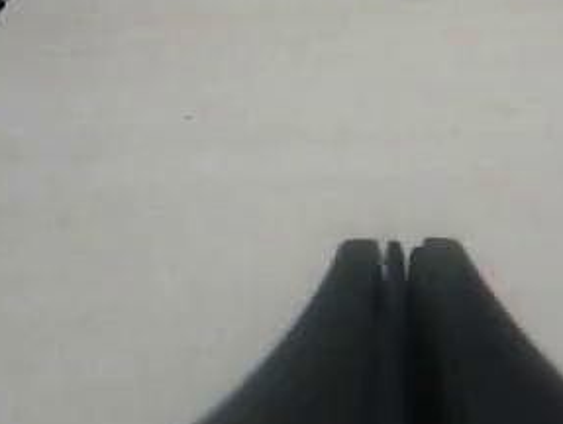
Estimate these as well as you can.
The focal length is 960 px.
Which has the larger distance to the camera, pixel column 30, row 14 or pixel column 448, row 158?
Pixel column 30, row 14
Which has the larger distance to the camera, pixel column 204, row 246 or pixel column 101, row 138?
Pixel column 101, row 138
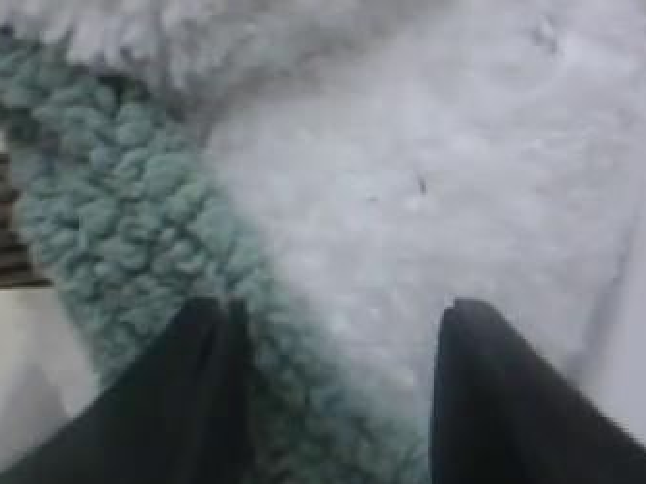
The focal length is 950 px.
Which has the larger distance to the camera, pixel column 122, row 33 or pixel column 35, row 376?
Pixel column 35, row 376
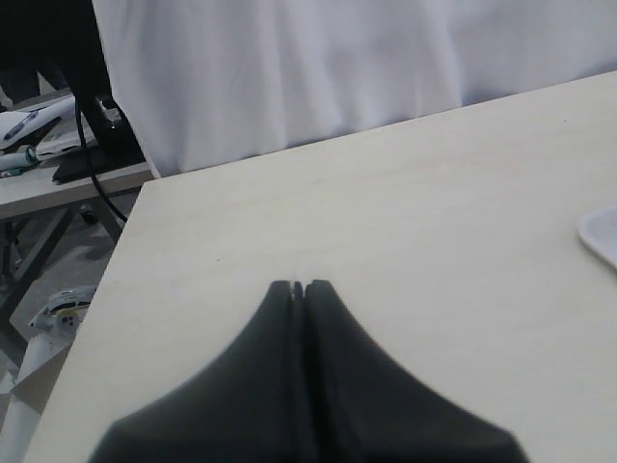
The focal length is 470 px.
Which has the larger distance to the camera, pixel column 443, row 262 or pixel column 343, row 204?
Pixel column 343, row 204
